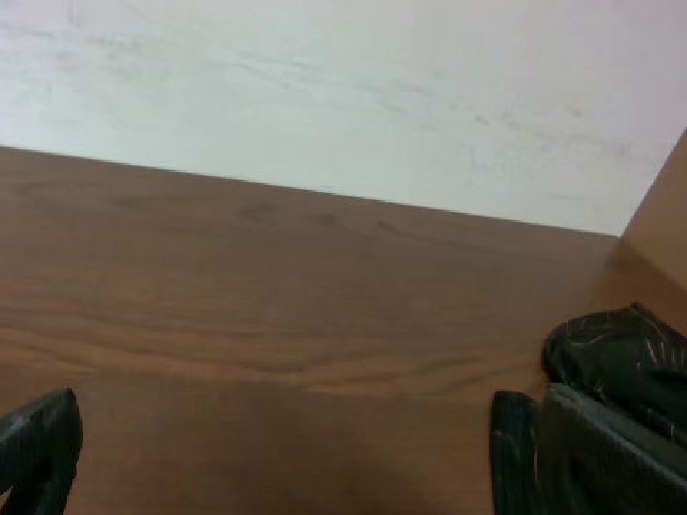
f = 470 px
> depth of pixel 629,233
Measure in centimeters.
Roughly 68.8 centimeters from the viewpoint.
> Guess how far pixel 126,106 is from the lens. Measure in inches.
I'd estimate 20.5 inches.
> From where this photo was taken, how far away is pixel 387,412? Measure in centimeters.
Around 32.4 centimeters.
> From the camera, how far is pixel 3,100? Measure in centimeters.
Somewhere near 50.0 centimeters.
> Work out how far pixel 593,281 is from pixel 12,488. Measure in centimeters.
Close to 60.4 centimeters.
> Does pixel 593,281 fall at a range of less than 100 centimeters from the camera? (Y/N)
Y
